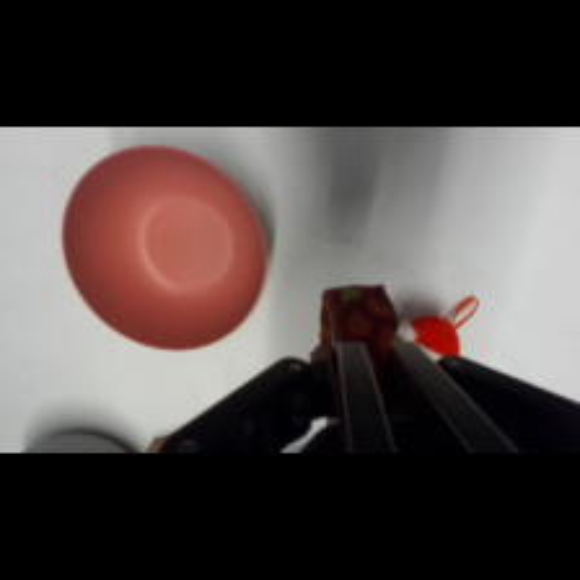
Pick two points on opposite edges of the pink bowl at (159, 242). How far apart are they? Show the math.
Actual span ≈ 17.2 cm
Edge pixels: (88, 172), (238, 322)
Span in pixels = sqrt((238 - 88)^2 + (322 - 172)^2) = 212 px
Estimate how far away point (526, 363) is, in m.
0.344
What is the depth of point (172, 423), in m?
0.383
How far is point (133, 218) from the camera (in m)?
0.305
